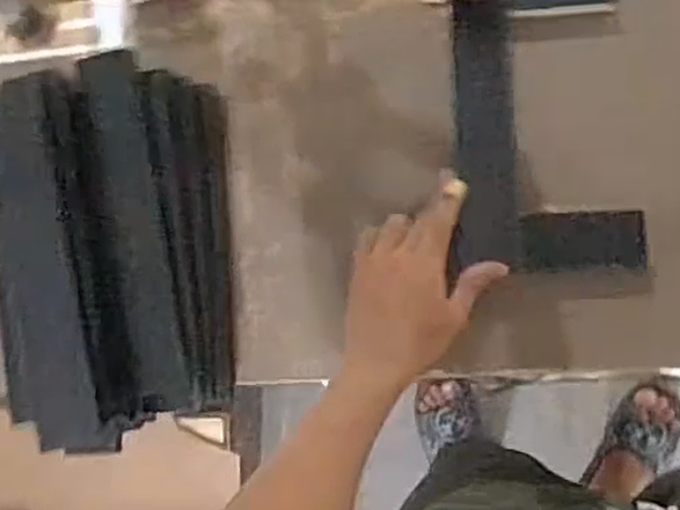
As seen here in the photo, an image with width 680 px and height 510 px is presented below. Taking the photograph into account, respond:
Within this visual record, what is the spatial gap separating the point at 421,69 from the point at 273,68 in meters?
0.142

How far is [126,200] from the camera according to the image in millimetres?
676

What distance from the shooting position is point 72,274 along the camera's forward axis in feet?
2.101

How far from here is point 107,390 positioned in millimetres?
648

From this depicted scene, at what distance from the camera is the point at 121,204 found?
0.673 meters

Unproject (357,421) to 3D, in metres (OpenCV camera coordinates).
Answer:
(0.013, 0.125, 0.606)

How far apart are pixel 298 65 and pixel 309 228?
15.6 cm

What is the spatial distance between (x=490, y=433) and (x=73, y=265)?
3.465 feet

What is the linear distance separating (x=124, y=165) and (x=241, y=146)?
134 mm

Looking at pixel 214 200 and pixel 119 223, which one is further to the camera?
pixel 214 200

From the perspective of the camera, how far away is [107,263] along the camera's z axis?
659mm

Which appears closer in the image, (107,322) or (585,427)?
(107,322)

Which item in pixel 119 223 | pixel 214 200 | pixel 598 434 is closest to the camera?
pixel 119 223

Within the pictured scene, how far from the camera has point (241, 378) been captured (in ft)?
2.454

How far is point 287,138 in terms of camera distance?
2.563 feet

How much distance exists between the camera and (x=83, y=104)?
2.258 ft

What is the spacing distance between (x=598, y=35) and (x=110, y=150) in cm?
45.1

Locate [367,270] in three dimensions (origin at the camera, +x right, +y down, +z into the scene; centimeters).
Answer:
(2.4, 1.3, 70.2)

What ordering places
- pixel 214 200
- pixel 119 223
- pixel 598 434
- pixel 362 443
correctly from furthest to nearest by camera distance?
pixel 598 434, pixel 214 200, pixel 119 223, pixel 362 443

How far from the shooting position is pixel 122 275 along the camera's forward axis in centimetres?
66.8

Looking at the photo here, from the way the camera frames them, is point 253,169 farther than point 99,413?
Yes

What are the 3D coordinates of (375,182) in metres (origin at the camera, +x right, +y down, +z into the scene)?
(0.034, -0.069, 0.767)

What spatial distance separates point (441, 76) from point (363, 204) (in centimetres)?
13.9
